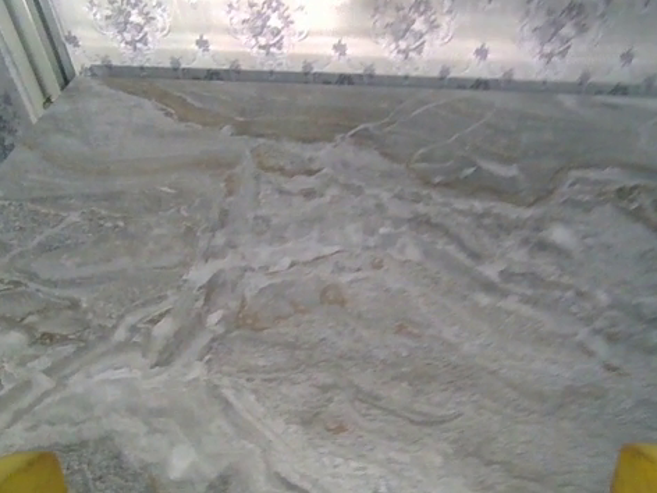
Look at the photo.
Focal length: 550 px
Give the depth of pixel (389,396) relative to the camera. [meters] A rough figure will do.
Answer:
0.24 m.
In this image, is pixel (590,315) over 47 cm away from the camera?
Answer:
No.
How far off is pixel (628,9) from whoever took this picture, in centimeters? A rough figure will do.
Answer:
42 cm.
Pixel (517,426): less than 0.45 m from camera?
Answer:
Yes.
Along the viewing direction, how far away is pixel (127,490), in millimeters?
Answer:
213 mm.
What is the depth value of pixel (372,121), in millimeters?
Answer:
408 mm.
